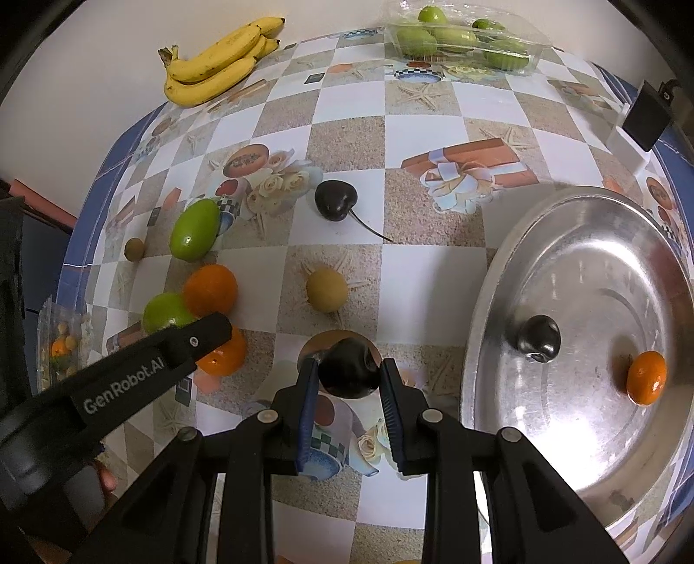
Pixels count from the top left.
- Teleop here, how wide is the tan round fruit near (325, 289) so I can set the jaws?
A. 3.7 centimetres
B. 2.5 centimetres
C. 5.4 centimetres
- B
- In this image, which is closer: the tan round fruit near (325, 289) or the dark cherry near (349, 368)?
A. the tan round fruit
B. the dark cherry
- B
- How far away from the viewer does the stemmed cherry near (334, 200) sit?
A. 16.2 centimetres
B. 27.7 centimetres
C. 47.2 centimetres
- A
